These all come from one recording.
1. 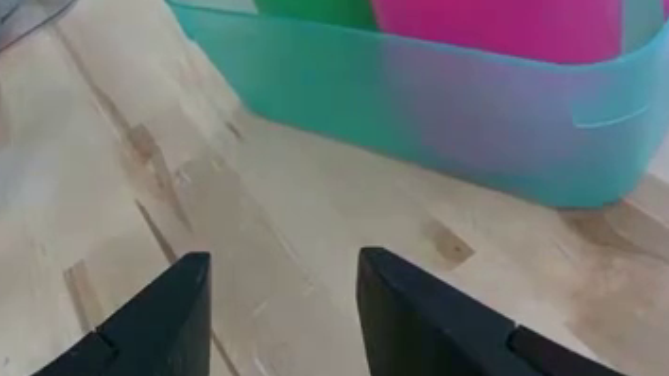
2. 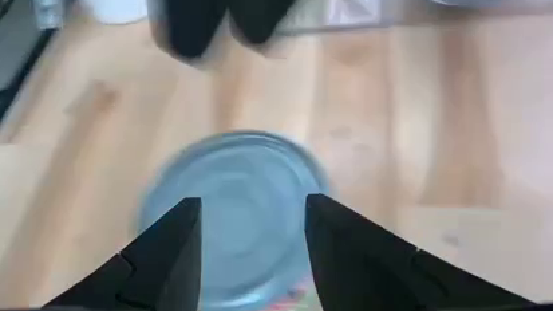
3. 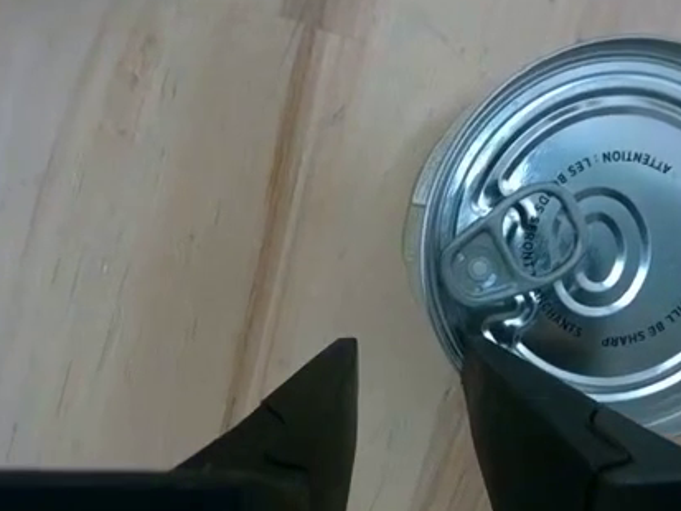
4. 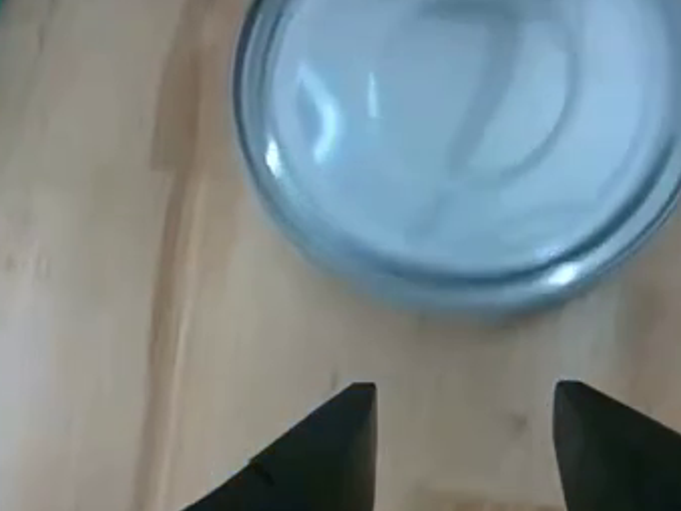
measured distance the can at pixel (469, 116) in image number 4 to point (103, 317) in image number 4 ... 95 millimeters
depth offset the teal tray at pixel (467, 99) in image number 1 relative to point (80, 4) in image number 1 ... -250 millimeters
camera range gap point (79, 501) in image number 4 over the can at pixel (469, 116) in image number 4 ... 28 millimeters
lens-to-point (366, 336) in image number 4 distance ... 142 millimeters
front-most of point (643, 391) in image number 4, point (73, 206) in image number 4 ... point (643, 391) in image number 4
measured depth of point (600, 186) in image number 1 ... 198 millimeters
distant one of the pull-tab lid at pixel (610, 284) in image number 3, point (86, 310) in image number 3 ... point (86, 310) in image number 3
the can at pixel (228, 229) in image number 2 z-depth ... 180 millimeters
